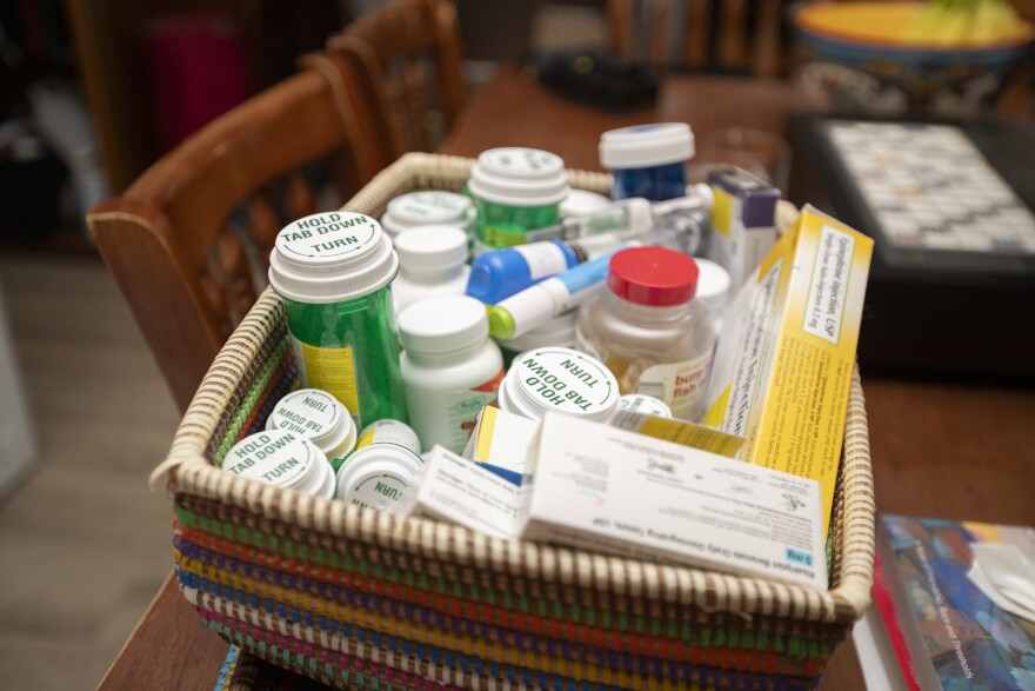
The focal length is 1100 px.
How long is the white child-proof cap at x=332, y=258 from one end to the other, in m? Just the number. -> 0.050
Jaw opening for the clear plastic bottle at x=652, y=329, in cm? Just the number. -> 5.7
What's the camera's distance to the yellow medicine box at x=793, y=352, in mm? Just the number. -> 441
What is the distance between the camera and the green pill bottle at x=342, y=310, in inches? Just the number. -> 17.2
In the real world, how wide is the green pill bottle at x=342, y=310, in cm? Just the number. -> 4.2
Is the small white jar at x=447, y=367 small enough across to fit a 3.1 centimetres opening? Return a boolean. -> false
